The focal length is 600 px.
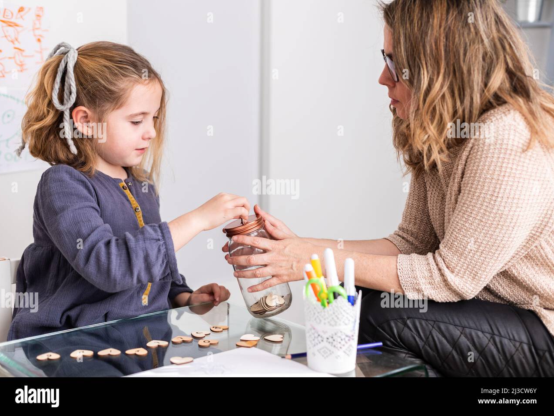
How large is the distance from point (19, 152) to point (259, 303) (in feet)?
2.07

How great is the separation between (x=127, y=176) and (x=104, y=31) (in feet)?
2.27

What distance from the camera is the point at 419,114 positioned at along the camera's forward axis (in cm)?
114

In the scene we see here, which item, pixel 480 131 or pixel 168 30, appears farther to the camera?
pixel 168 30

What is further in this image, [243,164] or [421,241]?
[243,164]

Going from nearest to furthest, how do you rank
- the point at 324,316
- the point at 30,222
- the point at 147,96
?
the point at 324,316 < the point at 147,96 < the point at 30,222

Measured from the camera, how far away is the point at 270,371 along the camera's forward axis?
0.85 m

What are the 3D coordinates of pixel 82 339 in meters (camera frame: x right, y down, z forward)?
(-0.33, 0.22, 1.02)

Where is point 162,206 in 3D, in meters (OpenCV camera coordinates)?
(-0.44, -0.01, 2.31)

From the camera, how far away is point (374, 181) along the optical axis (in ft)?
8.72

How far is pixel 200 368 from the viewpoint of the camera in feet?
2.84

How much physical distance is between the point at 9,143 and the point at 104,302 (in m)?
0.68

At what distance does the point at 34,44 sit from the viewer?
5.43 ft

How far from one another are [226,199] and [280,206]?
1.49 m

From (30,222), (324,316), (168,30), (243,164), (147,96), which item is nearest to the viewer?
(324,316)

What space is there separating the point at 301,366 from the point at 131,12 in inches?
64.0

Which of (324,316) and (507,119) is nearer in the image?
(324,316)

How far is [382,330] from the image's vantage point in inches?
43.2

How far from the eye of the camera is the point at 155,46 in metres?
2.18

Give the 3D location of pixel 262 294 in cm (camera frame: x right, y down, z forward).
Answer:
(-3, 18, 122)

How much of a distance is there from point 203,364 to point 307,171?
1.81 m

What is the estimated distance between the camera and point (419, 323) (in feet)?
3.53

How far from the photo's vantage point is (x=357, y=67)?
2575mm
